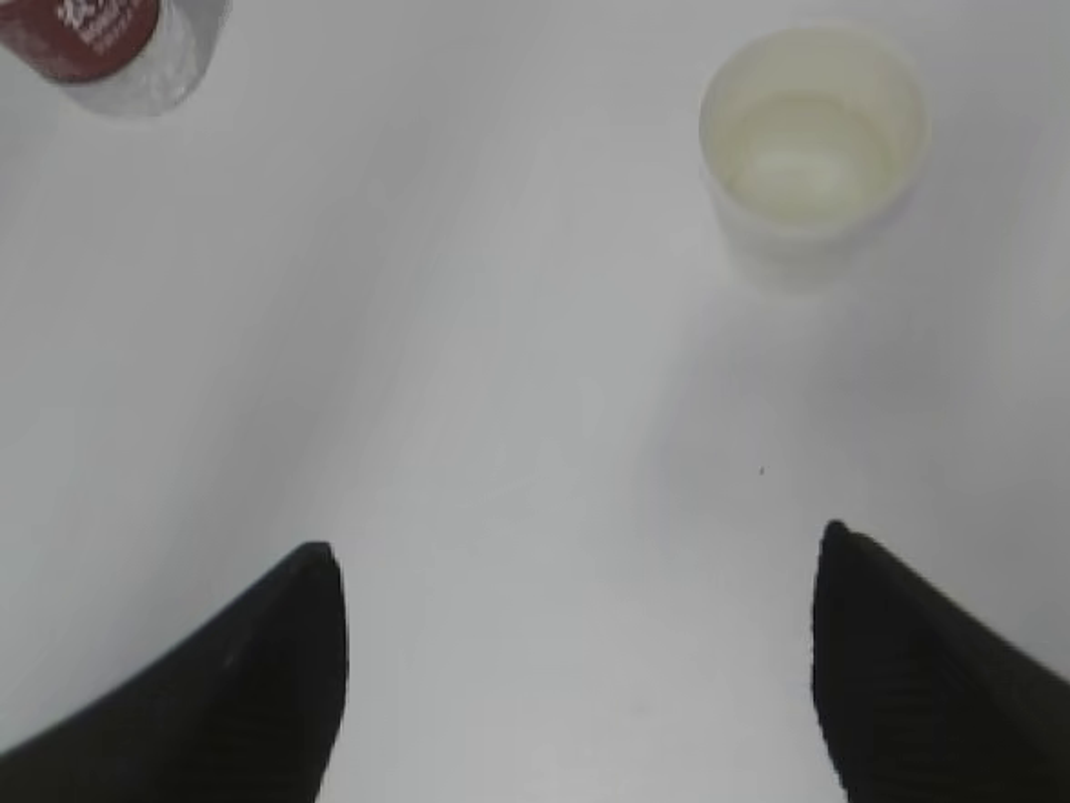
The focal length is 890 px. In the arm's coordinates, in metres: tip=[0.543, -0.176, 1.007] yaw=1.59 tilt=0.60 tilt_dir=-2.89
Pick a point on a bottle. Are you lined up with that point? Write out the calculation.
Bottle: pixel (122, 55)
Spot straight below the gripper: (660, 561)
Error right in the picture ~ -0.229 m
Error up in the picture ~ 0.222 m
Picture right, in the arm's axes = (cos(yaw), sin(yaw)) = (cos(1.59), sin(1.59)) = (-0.019, 1.000)
Picture up, in the arm's axes = (-sin(yaw), cos(yaw)) = (-1.000, -0.019)
Move = error right * picture right + error up * picture up = -0.229 * (-0.019, 1.000) + 0.222 * (-1.000, -0.019) = (-0.218, -0.233) m
New position = tip + move = (0.543, -0.176) + (-0.218, -0.233) = (0.325, -0.409) m
Distance to move = sqrt((-0.218)**2 + (-0.233)**2) = 0.319 m
Lined up (within 0.02 m)? 0.319 >= 0.02, so no
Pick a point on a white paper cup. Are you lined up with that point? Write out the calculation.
White paper cup: pixel (814, 122)
Spot straight below the gripper: (660, 561)
Error right in the picture ~ 0.062 m
Error up in the picture ~ 0.158 m
Picture right, in the arm's axes = (cos(yaw), sin(yaw)) = (cos(1.59), sin(1.59)) = (-0.019, 1.000)
Picture up, in the arm's axes = (-sin(yaw), cos(yaw)) = (-1.000, -0.019)
Move = error right * picture right + error up * picture up = 0.062 * (-0.019, 1.000) + 0.158 * (-1.000, -0.019) = (-0.159, 0.059) m
New position = tip + move = (0.543, -0.176) + (-0.159, 0.059) = (0.384, -0.117) m
Distance to move = sqrt((-0.159)**2 + 0.059**2) = 0.170 m
Lined up (within 0.02 m)? 0.170 >= 0.02, so no
